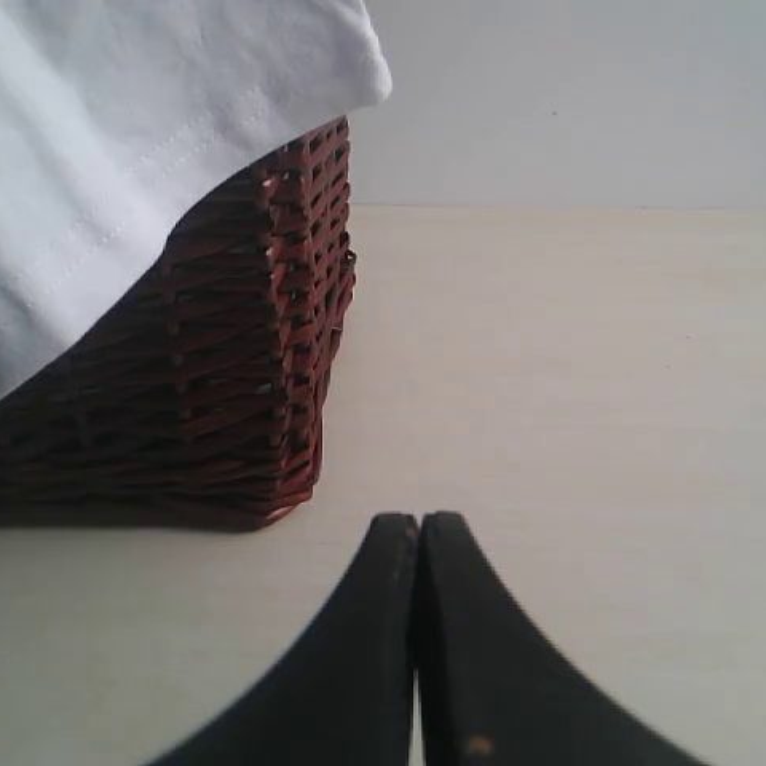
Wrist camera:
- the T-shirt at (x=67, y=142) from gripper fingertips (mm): 142
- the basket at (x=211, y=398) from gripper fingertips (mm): 216
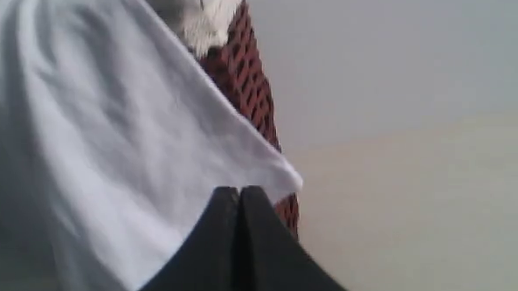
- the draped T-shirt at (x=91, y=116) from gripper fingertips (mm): 128
